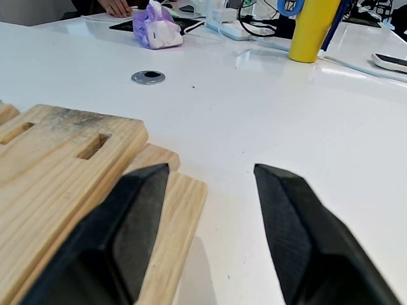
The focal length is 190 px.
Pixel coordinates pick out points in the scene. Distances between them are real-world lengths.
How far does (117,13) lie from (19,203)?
0.885m

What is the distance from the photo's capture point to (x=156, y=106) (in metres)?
0.282

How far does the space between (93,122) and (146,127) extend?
59 millimetres

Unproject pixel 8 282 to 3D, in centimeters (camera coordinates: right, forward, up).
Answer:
(-10.5, 9.8, -6.4)

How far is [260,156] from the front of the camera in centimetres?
21.5

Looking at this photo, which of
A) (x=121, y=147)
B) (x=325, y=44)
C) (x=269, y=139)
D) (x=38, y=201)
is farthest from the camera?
(x=325, y=44)

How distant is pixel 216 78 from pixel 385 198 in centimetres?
30.7

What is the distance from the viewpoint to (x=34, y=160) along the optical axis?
0.529ft

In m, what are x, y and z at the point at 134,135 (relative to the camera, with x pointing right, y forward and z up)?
(-0.072, 0.195, 0.027)

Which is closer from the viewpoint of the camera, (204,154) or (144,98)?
(204,154)

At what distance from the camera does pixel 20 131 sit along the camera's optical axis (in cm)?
19.4

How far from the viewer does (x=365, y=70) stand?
1.410 ft

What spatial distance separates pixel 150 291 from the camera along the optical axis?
10.5 centimetres

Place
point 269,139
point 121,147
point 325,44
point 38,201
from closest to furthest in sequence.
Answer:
point 38,201 → point 121,147 → point 269,139 → point 325,44

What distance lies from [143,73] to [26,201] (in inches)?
11.42

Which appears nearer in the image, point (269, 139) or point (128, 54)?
point (269, 139)

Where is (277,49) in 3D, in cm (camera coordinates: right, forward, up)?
(19.6, 53.8, 31.4)

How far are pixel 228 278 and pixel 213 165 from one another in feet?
0.341

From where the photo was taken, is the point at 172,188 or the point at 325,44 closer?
the point at 172,188

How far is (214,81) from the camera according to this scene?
35.3 cm

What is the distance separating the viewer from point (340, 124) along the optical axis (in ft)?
0.885

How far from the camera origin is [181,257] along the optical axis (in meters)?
0.119

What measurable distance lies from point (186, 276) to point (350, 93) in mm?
403
